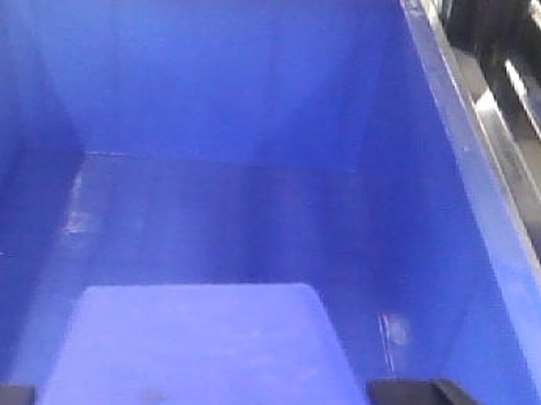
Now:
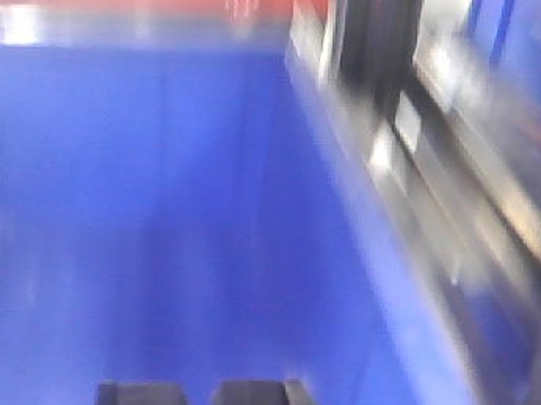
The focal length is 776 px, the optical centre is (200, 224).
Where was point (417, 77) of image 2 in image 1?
[534, 20]
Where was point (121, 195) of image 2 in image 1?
[227, 132]
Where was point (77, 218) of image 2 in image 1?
[183, 152]
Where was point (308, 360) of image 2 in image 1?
[405, 303]
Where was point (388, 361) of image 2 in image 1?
[490, 311]
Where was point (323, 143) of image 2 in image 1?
[437, 93]
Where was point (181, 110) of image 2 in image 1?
[291, 51]
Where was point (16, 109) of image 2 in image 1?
[132, 44]
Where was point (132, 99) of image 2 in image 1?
[244, 38]
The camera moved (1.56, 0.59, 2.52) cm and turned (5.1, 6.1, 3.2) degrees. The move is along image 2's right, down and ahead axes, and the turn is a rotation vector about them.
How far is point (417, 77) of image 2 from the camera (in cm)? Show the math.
Match in image 1: (534, 20)
Lens distortion: small
With the camera's turn undone = (534, 20) rotated by (-5.1, -6.1, -3.2) degrees = (425, 84)
Shift in x = 425 − 417 = 8 px, too small to triangulate
Depth ≈ 98.7 cm
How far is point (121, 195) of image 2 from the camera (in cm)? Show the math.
Match in image 1: (227, 132)
Lens distortion: small
With the camera's turn undone = (227, 132) rotated by (-5.1, -6.1, -3.2) degrees = (141, 202)
Shift in x = 141 − 121 = 20 px
Pixels from centre = 141 − 200 = -59 px
Depth = (focal length × move right − pixels from centre × move ahead) ÷ shift = (776 × 1.56 − (-59) × 2.52) ÷ 20 = (1210.56 − (-148.68)) ÷ 20 = 1359.24 ÷ 20 = 68.0 cm
